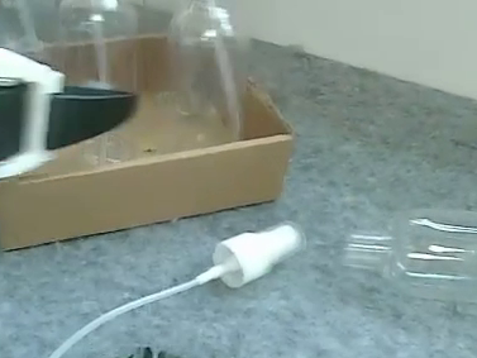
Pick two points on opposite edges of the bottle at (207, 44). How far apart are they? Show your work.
Real size ≈ 3.7 cm
Edge pixels: (171, 44), (246, 44)
Size in pixels = 246 − 171 = 75 px
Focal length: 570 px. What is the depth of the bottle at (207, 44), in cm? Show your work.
Depth = focal length × real size ÷ size in pixels = 570 × 3.7 ÷ 75 = 28.1 cm
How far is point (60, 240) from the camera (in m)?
0.289
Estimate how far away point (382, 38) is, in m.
0.418
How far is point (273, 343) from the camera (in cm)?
24.1
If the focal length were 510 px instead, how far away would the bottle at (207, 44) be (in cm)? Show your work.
Depth = focal length × real size ÷ size in pixels = 510 × 3.7 ÷ 75 = 25.2 cm
